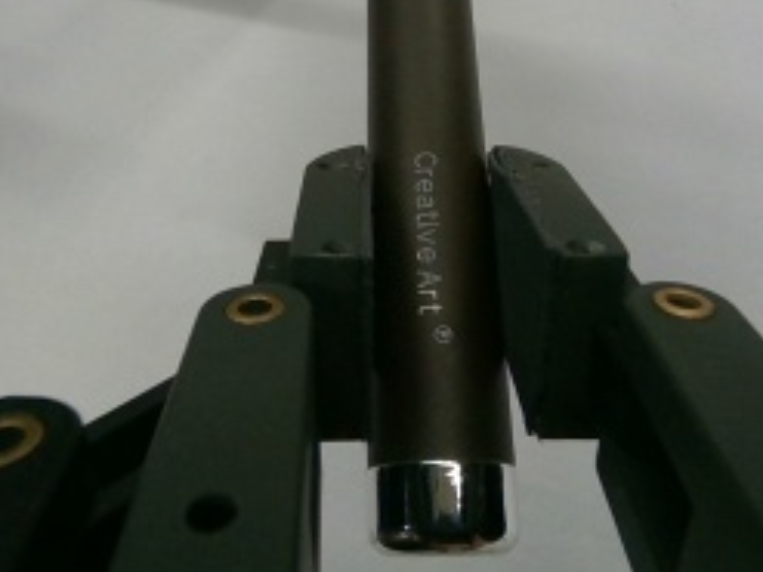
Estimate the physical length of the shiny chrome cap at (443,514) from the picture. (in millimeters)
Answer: 16 millimeters
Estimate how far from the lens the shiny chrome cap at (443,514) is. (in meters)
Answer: 0.075 meters
